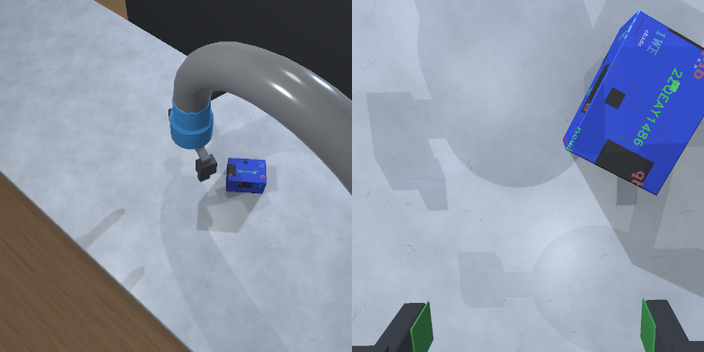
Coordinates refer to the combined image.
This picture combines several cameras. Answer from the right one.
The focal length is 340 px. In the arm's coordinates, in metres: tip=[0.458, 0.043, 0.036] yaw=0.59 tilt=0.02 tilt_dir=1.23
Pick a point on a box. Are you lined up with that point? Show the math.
Box: pixel (645, 102)
Going straight down, the gripper lands at: (540, 249)
Error right in the picture ≈ 0.056 m
Error up in the picture ≈ 0.098 m
Picture right, in the arm's axes = (cos(yaw), sin(yaw)) = (cos(0.59), sin(0.59)) = (0.831, 0.556)
Picture up, in the arm's axes = (-sin(yaw), cos(yaw)) = (-0.556, 0.831)
Move = error right * picture right + error up * picture up = 0.056 * (0.831, 0.556) + 0.098 * (-0.556, 0.831) = (-0.008, 0.113) m
New position = tip + move = (0.458, 0.043) + (-0.008, 0.113) = (0.450, 0.156) m
Length of the move = sqrt((-0.008)^2 + 0.113^2) = 0.113 m
Lined up (within 0.02 m)? 0.113 >= 0.02, so no
